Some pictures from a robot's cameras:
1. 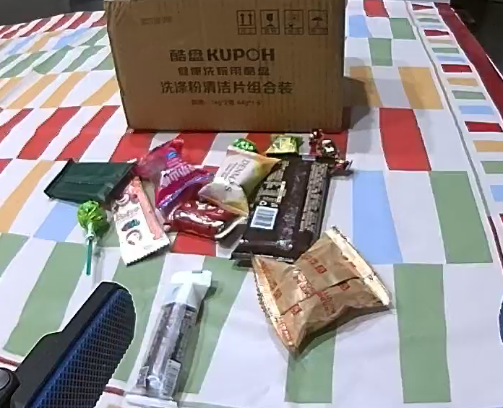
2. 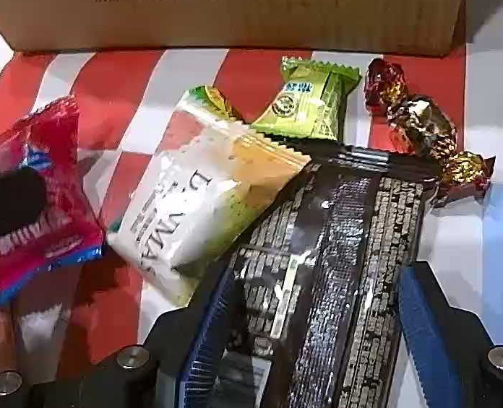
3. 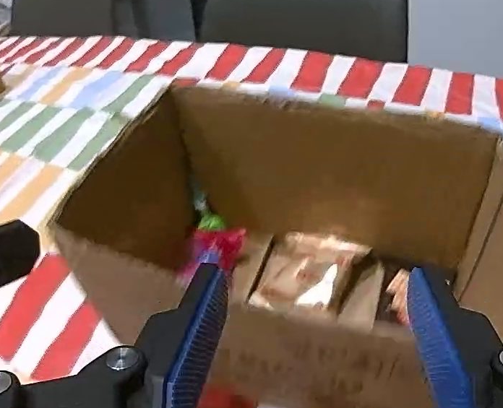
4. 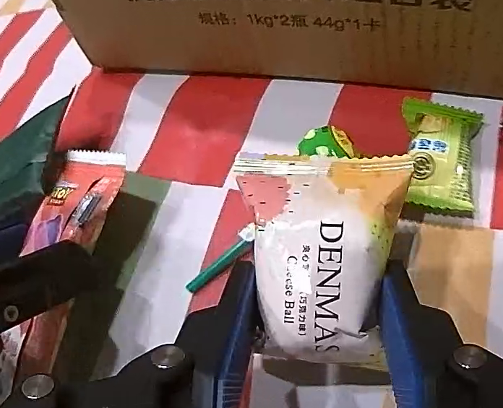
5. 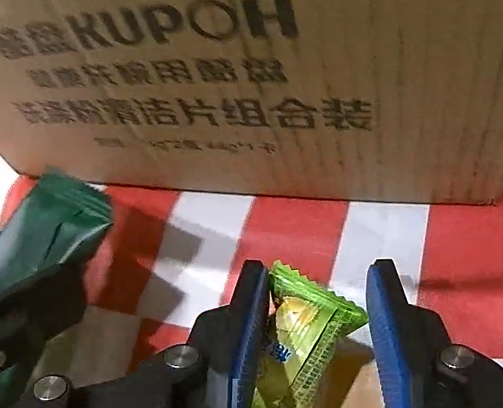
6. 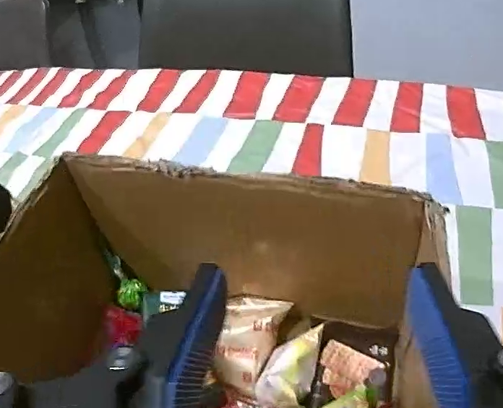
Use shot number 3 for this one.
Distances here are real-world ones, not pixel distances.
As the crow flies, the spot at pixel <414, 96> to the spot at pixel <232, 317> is 44.7 cm.
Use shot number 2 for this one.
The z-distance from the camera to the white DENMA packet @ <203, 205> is 12.7 cm.
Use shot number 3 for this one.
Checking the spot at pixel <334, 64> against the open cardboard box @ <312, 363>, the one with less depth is the open cardboard box @ <312, 363>.
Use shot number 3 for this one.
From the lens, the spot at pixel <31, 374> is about 31.6 cm away.
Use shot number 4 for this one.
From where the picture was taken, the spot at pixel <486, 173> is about 14.6 cm away.
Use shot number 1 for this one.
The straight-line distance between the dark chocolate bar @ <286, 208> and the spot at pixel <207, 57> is 16.7 cm.
